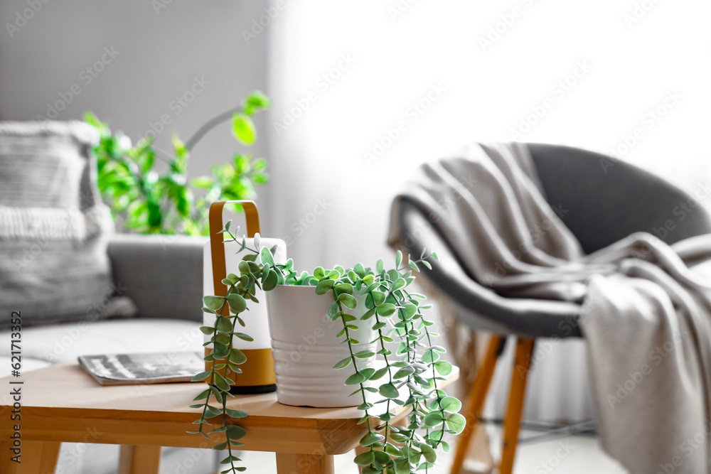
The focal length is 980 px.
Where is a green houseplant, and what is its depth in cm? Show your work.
Location: (173, 184)
Edge pixels: (102, 194), (264, 158)
Apparent span = sqrt((264 - 102)**2 + (194 - 158)**2) = 166 px
Physical span ~ 40.5 cm
Depth = focal length * physical span / apparent span = 980 * 40.5 / 166 = 239.1 cm
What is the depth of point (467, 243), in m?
2.03
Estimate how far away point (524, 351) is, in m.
1.88
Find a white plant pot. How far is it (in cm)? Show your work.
Location: (312, 349)
Edge pixels: (292, 286), (330, 406)
Apparent span = sqrt((330 - 292)**2 + (406 - 286)**2) = 126 px
Physical span ~ 14.6 cm
Depth = focal length * physical span / apparent span = 980 * 14.6 / 126 = 113.6 cm
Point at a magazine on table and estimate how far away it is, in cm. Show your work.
Location: (142, 367)
Edge pixels: (84, 369), (203, 366)
Apparent span = sqrt((203 - 84)**2 + (369 - 366)**2) = 119 px
Physical span ~ 16.0 cm
Depth = focal length * physical span / apparent span = 980 * 16.0 / 119 = 131.8 cm
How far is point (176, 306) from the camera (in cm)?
200.8
